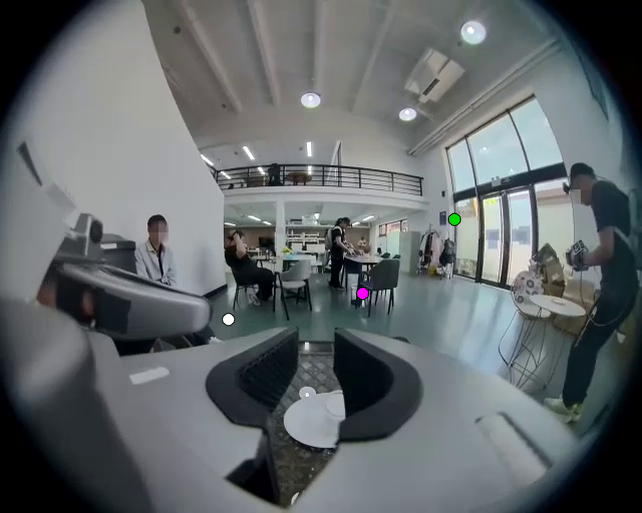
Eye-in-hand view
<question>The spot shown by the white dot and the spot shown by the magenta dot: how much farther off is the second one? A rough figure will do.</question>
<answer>Just about 0.4 meters.</answer>
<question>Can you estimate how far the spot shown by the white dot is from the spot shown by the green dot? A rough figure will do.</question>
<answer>Best guess: 5.8 meters.</answer>
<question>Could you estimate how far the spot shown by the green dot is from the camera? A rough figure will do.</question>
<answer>3.5 meters, roughly.</answer>
